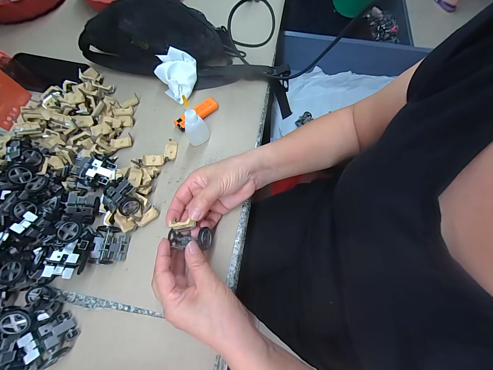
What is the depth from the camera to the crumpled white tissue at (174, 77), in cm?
40.1
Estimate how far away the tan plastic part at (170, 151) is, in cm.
35.8
